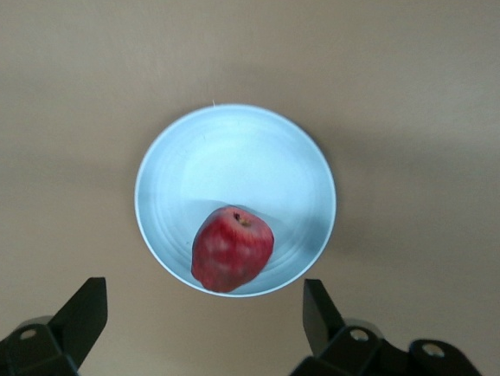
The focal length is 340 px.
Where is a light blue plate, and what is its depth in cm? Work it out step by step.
Position in the image: (233, 159)
Endpoints: (134, 200), (336, 200)
Size in the image = 336 - 134 = 202 px
Actual size ≈ 20.0 cm
Distance = focal length × actual size / size in the image = 340 × 20.0 / 202 = 33.7 cm
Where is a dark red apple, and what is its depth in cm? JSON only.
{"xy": [233, 249], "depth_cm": 31.0}
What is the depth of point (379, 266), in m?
0.361
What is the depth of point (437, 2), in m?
0.304
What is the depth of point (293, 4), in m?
0.315
